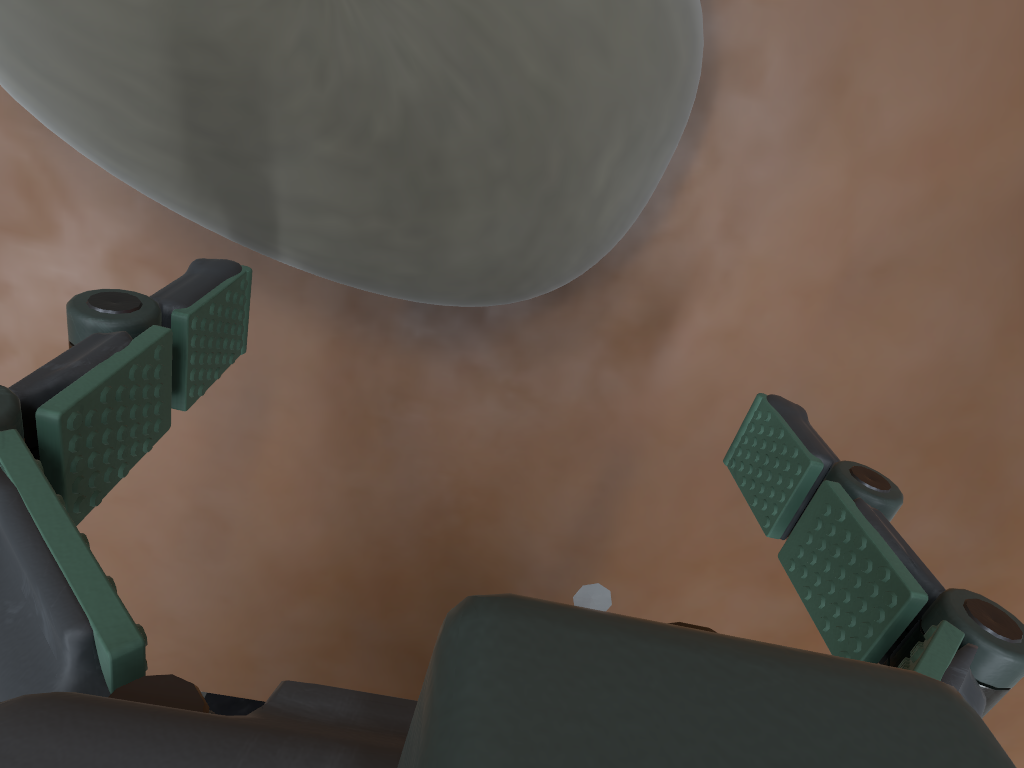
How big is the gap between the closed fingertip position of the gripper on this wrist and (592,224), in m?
0.053

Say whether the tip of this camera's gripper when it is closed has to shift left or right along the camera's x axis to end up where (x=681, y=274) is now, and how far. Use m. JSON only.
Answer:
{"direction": "right", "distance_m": 0.063}

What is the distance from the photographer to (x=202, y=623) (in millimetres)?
311

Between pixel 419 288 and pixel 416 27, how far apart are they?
0.224 feet

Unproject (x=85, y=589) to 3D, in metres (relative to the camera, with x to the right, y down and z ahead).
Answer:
(-0.047, 0.023, 0.070)

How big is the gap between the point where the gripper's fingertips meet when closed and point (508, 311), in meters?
0.066

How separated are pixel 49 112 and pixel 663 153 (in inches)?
6.50

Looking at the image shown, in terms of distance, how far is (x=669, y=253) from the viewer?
0.736ft

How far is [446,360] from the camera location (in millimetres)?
244

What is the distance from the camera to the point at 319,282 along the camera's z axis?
229mm

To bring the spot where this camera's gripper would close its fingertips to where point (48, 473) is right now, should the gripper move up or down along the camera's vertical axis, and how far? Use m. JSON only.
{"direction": "down", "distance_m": 0.017}

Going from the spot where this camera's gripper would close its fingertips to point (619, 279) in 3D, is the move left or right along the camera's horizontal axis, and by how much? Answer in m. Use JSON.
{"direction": "right", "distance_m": 0.041}

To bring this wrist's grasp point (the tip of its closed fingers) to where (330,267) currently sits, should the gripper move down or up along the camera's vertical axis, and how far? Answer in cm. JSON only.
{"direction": "up", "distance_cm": 3.0}

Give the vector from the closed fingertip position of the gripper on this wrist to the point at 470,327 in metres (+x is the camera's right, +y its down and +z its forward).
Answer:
(-0.014, -0.018, 0.065)

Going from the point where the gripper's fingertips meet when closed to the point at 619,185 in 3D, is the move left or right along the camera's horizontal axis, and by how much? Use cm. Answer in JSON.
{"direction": "right", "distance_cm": 3.3}

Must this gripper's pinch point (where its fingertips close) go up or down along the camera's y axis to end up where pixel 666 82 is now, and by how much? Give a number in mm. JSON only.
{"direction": "up", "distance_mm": 80}

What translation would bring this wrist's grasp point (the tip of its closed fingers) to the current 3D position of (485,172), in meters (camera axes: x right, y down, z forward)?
(-0.006, -0.053, -0.005)

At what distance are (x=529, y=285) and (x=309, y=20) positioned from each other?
0.293ft

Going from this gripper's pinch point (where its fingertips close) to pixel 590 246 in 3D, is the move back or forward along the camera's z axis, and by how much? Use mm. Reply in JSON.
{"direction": "forward", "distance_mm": 21}

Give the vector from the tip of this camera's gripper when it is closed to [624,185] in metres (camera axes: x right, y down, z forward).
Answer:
(0.035, -0.055, 0.013)
